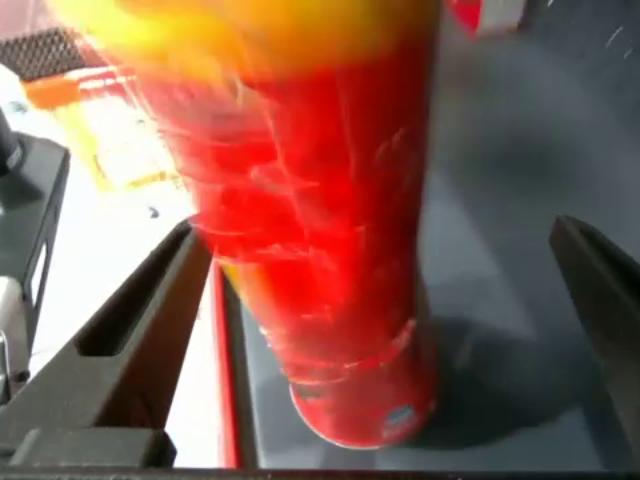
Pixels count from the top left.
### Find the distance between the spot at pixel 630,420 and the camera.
Roughly 3.3 inches.

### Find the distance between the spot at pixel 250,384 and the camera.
Roughly 8.4 inches.

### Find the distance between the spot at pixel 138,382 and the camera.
Roughly 3.2 inches.

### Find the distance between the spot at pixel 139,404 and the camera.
Roughly 3.2 inches.

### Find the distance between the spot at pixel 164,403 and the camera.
Roughly 3.7 inches.

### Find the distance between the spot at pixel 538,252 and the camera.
Roughly 9.5 inches.

